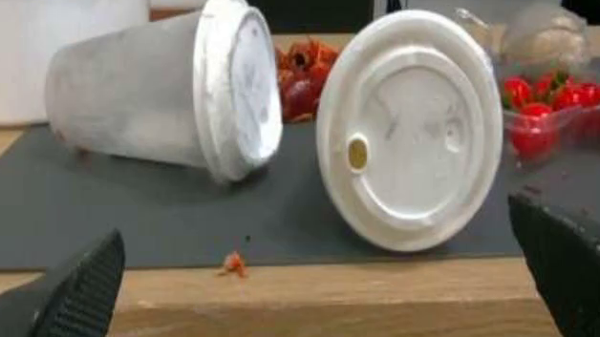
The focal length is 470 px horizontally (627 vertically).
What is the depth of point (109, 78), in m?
0.293
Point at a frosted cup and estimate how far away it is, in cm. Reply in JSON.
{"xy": [178, 90], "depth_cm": 26.3}
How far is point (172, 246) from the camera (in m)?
0.251
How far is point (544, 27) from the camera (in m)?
0.488
